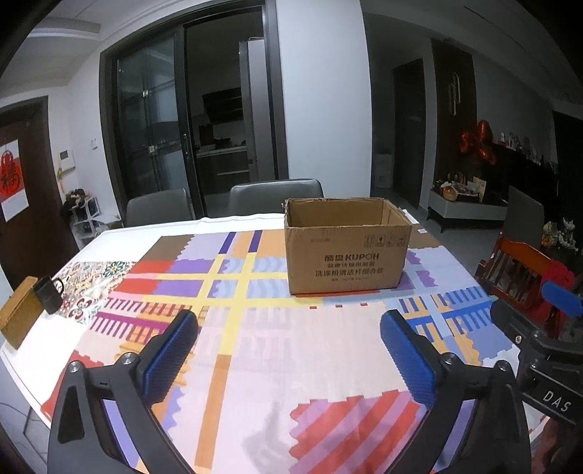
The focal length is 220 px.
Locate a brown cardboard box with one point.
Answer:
(347, 252)

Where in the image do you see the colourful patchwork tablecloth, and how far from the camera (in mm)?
(255, 334), 368 mm

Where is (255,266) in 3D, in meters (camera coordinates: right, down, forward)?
(-0.082, 0.046, 0.549)

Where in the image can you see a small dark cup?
(49,296)

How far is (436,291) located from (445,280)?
57 mm

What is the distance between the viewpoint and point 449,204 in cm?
189.4

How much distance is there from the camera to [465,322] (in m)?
0.322

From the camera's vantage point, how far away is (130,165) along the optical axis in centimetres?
153.7

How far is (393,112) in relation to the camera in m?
2.915

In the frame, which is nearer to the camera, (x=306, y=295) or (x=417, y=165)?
(x=306, y=295)

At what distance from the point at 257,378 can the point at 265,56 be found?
177.1cm

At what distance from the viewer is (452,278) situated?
43.9 cm

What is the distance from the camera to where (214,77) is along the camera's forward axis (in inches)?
104.84

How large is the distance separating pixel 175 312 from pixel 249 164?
5.021 feet

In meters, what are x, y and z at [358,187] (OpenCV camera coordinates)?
(0.510, -0.439, 1.538)

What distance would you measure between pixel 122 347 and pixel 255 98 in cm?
167.2

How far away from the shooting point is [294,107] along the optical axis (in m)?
1.259

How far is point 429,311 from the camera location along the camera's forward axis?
1.207ft

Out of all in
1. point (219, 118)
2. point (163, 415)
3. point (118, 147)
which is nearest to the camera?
point (163, 415)

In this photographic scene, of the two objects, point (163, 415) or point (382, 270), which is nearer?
point (163, 415)
